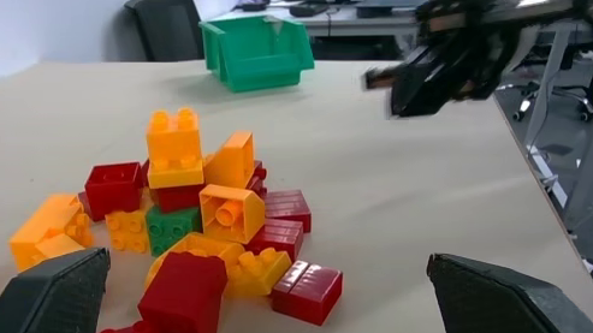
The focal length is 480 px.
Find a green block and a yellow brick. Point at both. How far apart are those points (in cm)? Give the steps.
Green block: at (167, 229), depth: about 29.2 cm
Yellow brick: at (255, 274), depth: about 25.0 cm
Difference across the image: about 5.8 cm
Depth difference = 29.2 - 25.0 = 4.2 cm
Total distance = sqrt(difference across the image^2 + depth difference^2) = sqrt(5.8^2 + 4.2^2) = 7.2 cm
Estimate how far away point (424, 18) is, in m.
0.283
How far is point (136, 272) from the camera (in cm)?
29.3
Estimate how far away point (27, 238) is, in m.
0.271
